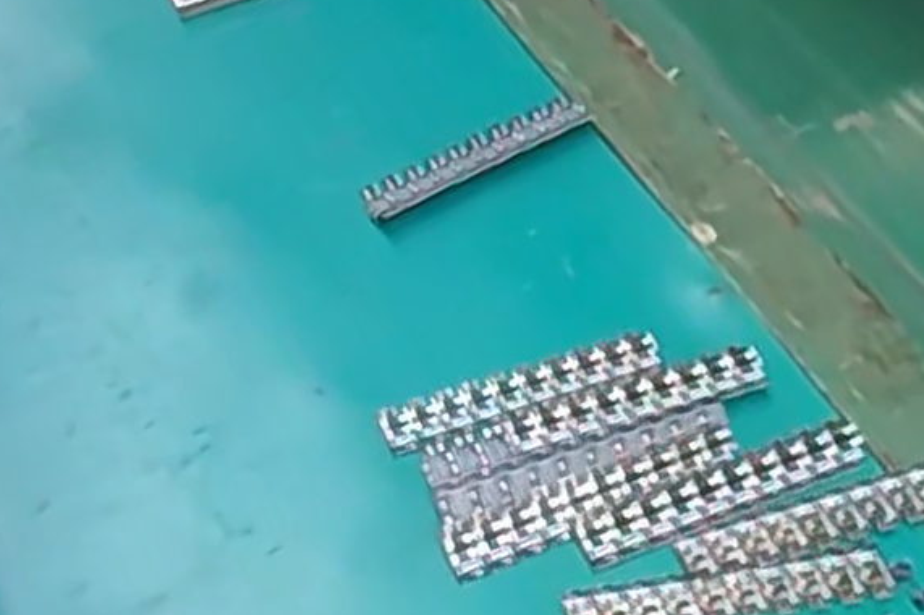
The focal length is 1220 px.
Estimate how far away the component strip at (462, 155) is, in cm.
52.1
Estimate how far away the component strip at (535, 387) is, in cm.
45.1
